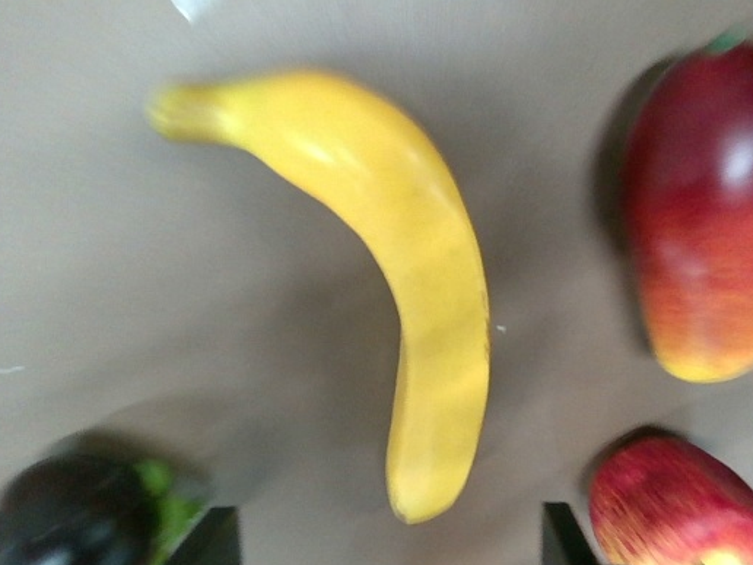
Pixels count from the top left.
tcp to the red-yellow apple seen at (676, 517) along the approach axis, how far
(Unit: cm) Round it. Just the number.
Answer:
6
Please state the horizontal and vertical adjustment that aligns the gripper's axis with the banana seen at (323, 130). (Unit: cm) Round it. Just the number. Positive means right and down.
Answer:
(-2, -12)
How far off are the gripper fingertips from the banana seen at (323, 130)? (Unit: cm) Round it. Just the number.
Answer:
12
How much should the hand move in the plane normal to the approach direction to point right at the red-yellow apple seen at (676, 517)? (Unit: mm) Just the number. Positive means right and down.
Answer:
(111, 29)
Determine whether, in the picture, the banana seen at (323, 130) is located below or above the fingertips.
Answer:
above
